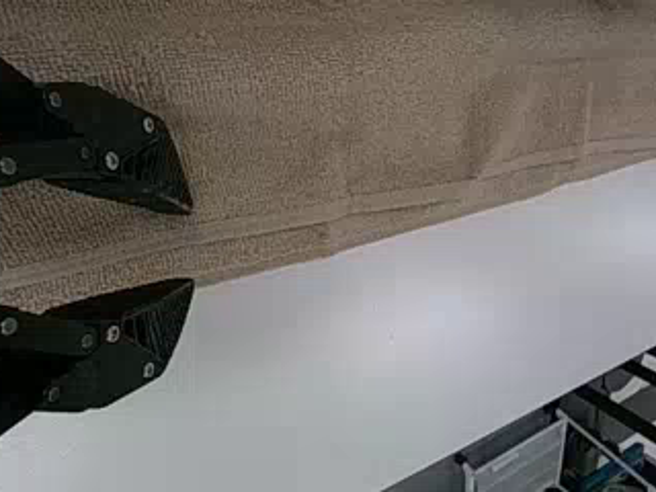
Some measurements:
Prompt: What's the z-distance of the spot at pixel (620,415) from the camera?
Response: Somewhere near 179.2 centimetres.

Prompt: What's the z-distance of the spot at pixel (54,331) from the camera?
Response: Somewhere near 12.6 centimetres.

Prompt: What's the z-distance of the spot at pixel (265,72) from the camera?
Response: Somewhere near 19.8 centimetres.

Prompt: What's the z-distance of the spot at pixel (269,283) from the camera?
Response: Somewhere near 25.4 centimetres.

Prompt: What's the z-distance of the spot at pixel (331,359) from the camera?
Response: Somewhere near 28.7 centimetres.

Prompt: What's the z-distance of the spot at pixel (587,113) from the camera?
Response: Somewhere near 30.3 centimetres.

